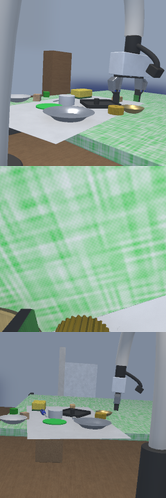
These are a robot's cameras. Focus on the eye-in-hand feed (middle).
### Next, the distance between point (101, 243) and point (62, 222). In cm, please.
3.0 centimetres

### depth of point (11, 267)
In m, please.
0.162 metres

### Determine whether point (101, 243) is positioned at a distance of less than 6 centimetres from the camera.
No

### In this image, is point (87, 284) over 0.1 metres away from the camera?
Yes

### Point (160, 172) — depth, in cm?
11.7 centimetres

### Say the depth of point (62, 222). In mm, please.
140 millimetres

